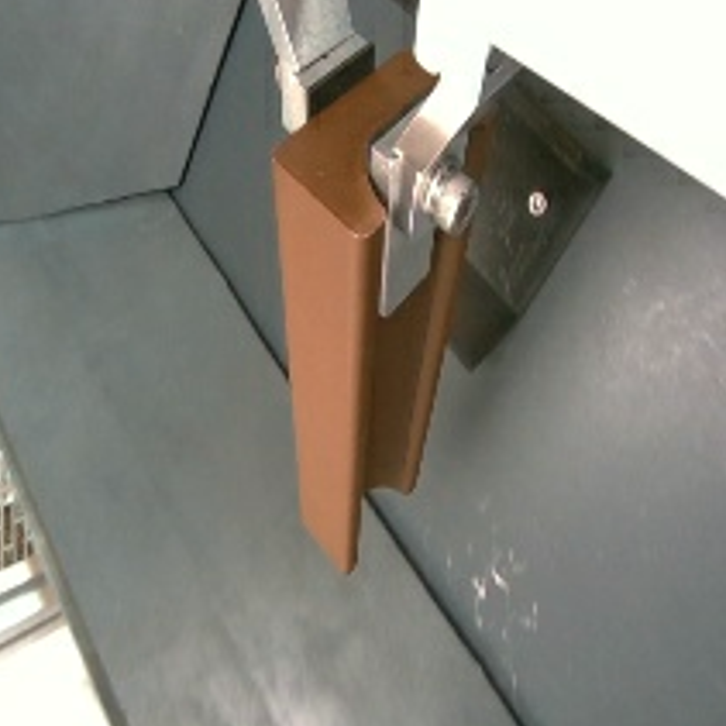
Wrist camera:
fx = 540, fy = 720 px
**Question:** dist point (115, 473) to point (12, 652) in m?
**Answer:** Around 0.140m.

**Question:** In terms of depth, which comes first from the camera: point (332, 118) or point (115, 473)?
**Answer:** Going with point (332, 118).

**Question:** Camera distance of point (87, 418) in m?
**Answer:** Close to 0.421m.

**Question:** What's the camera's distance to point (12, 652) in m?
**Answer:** The depth is 0.413m.

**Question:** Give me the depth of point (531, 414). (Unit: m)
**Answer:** Approximately 0.331m.

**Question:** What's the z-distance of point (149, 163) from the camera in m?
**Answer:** 0.469m or so.

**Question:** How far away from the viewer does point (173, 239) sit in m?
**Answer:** The camera is 0.474m from point (173, 239).

